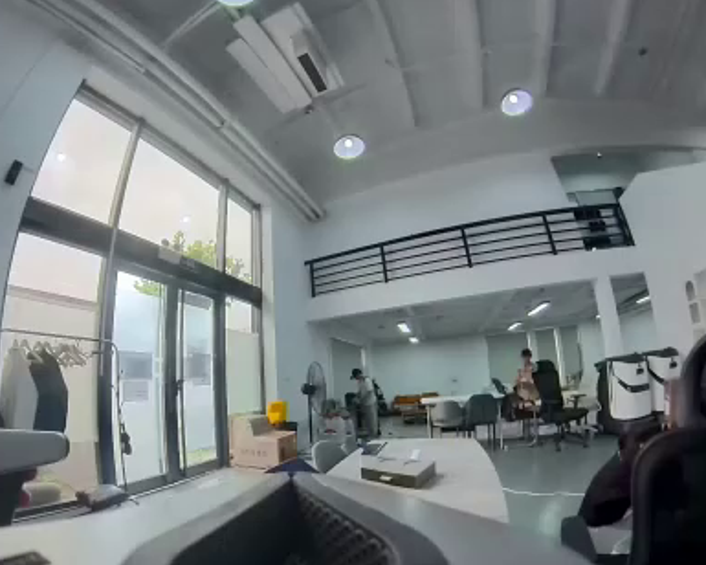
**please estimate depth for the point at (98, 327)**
1.88 metres.

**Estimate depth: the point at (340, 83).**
3.63 metres.

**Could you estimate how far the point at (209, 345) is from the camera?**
3.20 metres.

